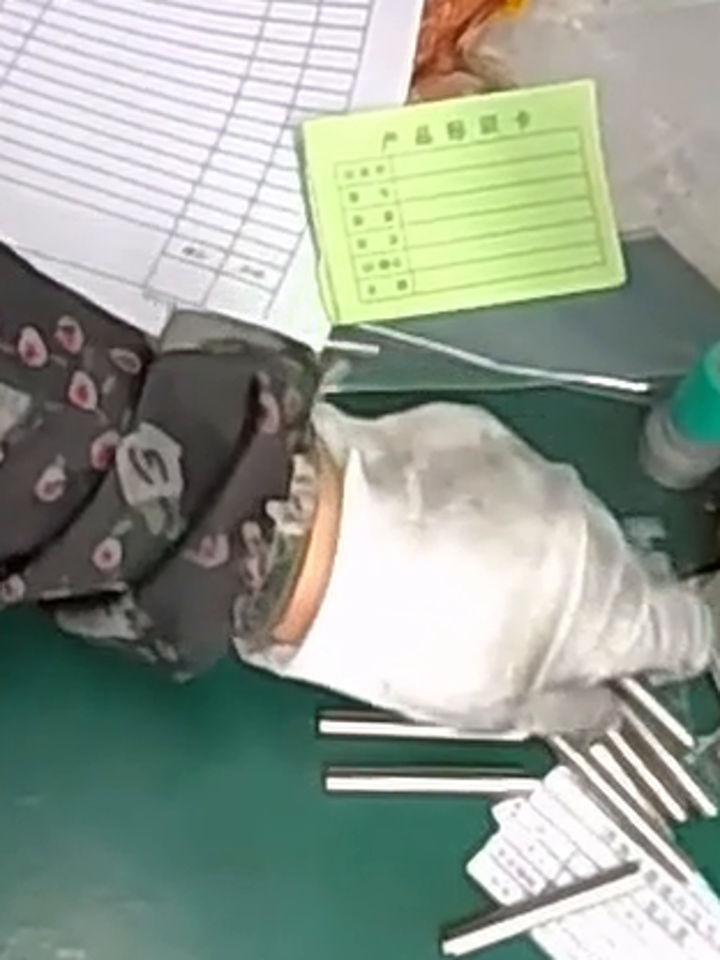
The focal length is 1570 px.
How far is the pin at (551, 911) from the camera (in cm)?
42.1
